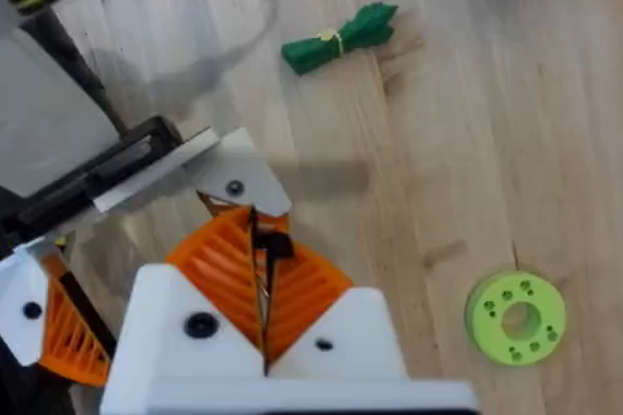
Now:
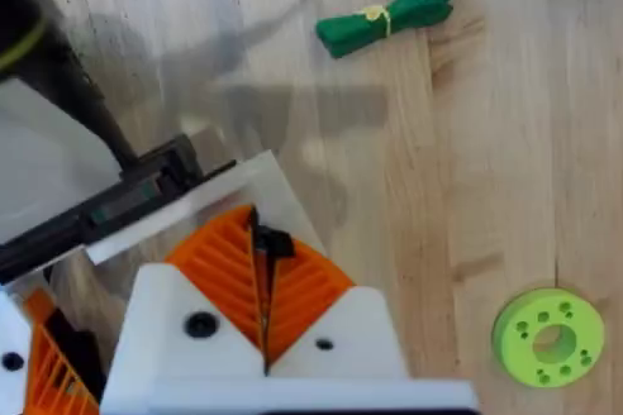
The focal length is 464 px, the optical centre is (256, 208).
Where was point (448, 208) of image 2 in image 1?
[411, 200]
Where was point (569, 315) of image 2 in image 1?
[530, 293]
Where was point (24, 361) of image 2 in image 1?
[42, 310]
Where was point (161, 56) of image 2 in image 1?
[151, 80]
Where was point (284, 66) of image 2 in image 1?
[256, 84]
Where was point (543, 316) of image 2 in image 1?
[507, 295]
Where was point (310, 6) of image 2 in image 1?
[276, 34]
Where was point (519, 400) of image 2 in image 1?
[499, 382]
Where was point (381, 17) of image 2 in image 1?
[334, 37]
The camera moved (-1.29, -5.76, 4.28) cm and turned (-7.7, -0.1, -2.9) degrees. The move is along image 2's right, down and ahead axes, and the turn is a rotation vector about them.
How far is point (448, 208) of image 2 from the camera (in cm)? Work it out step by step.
Match in image 1: (411, 200)
Lens distortion: small
Without the rotation = (411, 200) rotated by (7.7, 0.1, 2.9) degrees = (415, 145)
Shift in y = 145 - 208 = -63 px
Pixels from centre = 145 - 208 = -63 px
Depth = (focal length × move down - pixels from centre × move ahead) / shift = (464 × (-5.76) - (-63) × 4.28) / (-63) = (-2672.64 - (-269.64)) / (-63) = -2403 / (-63) = 38.1 cm
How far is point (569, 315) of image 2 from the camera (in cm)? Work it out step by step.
Match in image 1: (530, 293)
Lens distortion: small
Without the rotation = (530, 293) rotated by (7.7, 0.1, 2.9) degrees = (523, 243)
Shift in y = 243 - 315 = -72 px
Pixels from centre = 243 - 208 = 35 px
Depth = (focal length × move down - pixels from centre × move ahead) / shift = (464 × (-5.76) - 35 × 4.28) / (-72) = (-2672.64 - 149.8) / (-72) = -2822.44 / (-72) = 39.2 cm
